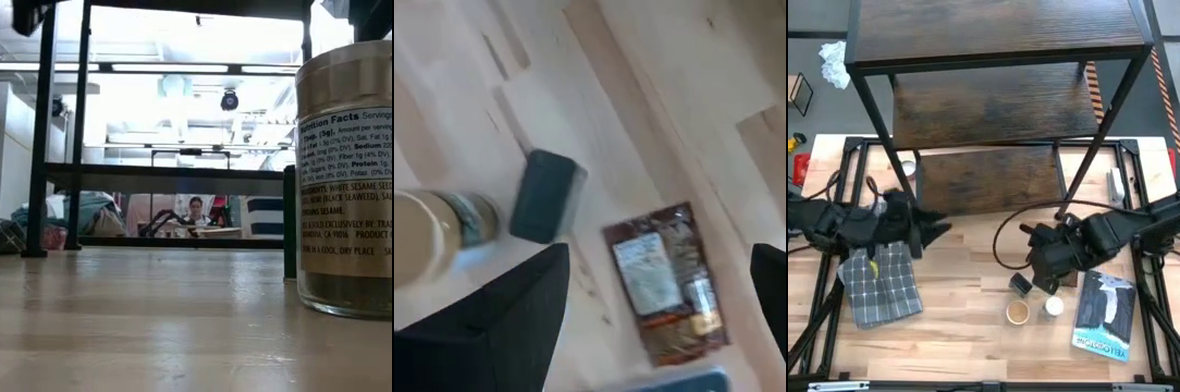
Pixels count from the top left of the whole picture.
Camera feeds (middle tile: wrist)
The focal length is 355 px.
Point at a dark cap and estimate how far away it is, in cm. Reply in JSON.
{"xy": [544, 196], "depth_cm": 22.4}
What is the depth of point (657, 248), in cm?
31.0
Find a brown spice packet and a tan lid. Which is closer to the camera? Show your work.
Brown spice packet: at (662, 277), depth ≈ 30.9 cm
Tan lid: at (404, 237), depth ≈ 19.3 cm
Comparison: 19.3 < 30.9
Closer: tan lid
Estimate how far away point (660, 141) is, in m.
0.310
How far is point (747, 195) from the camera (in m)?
0.314
